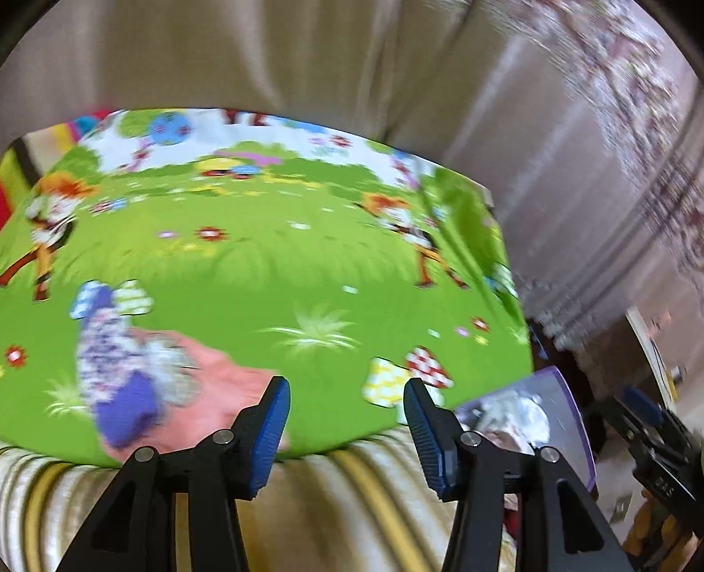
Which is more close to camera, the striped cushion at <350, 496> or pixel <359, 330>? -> the striped cushion at <350, 496>
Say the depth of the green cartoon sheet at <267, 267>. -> approximately 31.6 cm
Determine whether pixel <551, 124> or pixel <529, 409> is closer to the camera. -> pixel <529, 409>
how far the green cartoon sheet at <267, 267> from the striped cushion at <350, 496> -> approximately 25.2 cm
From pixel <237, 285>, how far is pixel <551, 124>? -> approximately 80.7 cm
